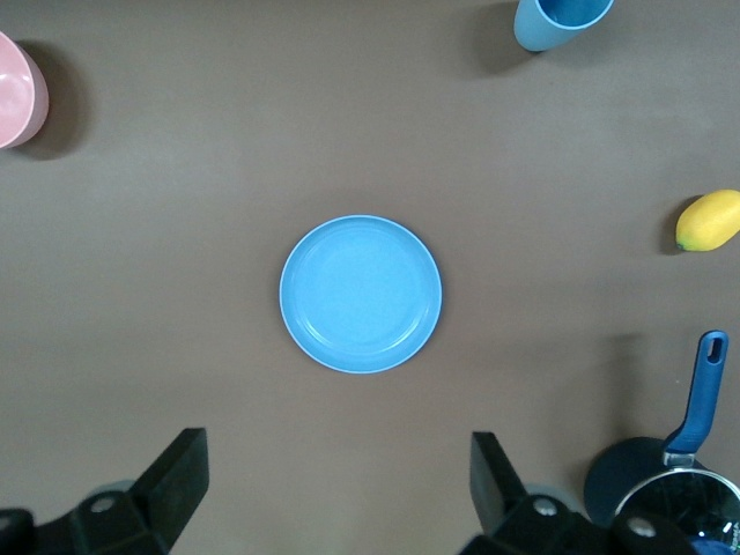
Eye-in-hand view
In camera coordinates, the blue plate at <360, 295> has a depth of 56.0 cm.
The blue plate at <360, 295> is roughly 19.9 cm across.
